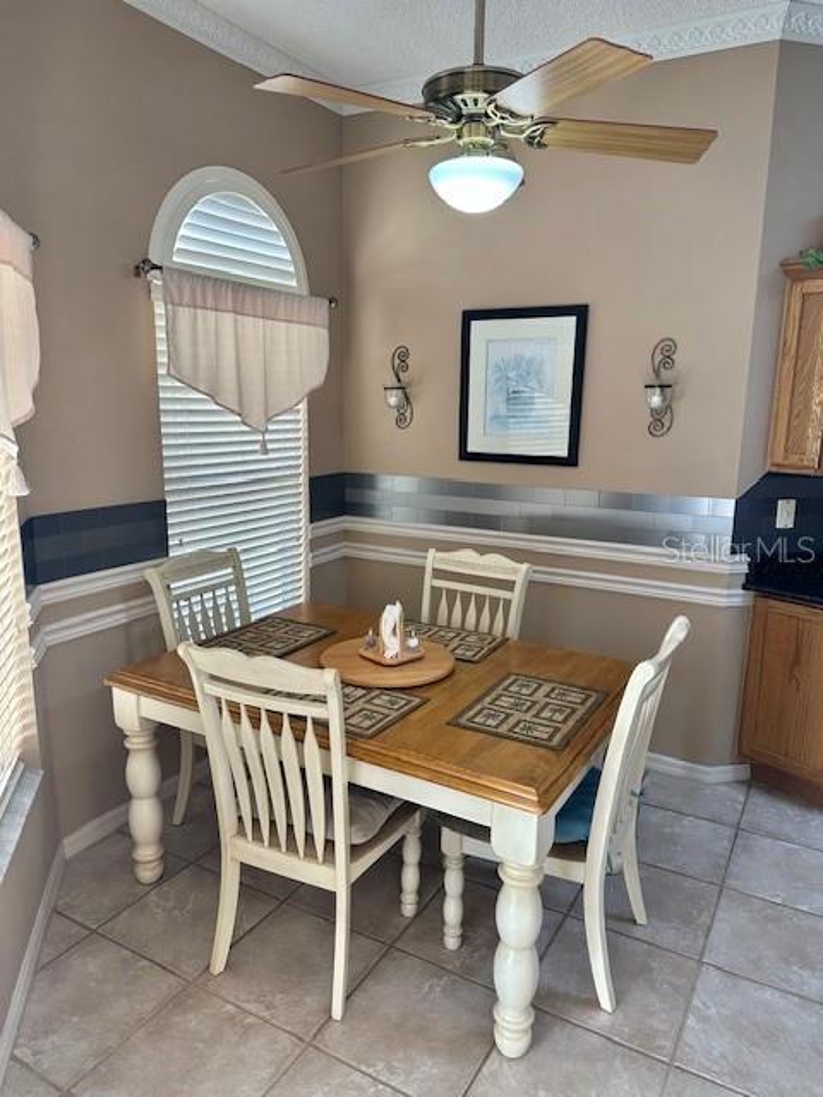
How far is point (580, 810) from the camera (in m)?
2.128
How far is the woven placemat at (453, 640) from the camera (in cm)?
278.1
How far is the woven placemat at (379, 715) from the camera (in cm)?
216.4
